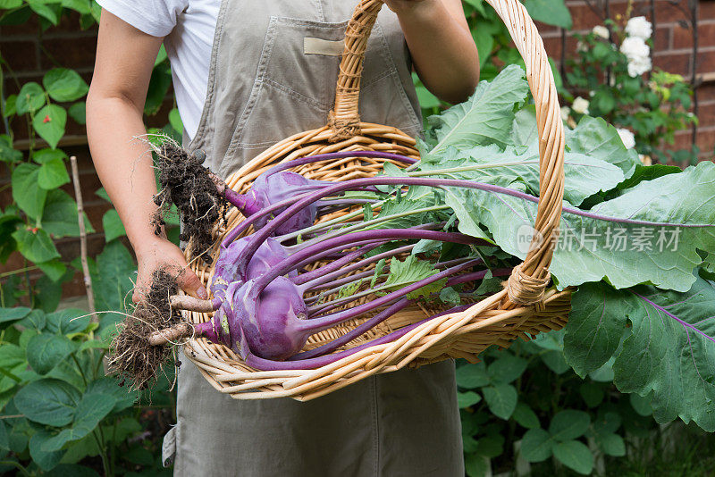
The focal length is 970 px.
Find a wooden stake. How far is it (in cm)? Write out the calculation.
Position in the image: (82, 241)
Edge pixels: (73, 155), (93, 322)
Apparent span = sqrt((93 - 73)^2 + (322 - 155)^2) = 168 px
True span: about 36.5 cm
Depth = focal length * true span / apparent span = 970 * 36.5 / 168 = 210.7 cm
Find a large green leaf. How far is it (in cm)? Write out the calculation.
Position in the image: (524, 170)
Edge pixels: (424, 161), (622, 179)
Apparent span = sqrt((622 - 424)^2 + (179 - 161)^2) = 199 px
True span: about 30.5 cm
Depth = focal length * true span / apparent span = 970 * 30.5 / 199 = 148.7 cm
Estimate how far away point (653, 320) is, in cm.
135.5
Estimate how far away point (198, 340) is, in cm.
140.2
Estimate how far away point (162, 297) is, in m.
1.369
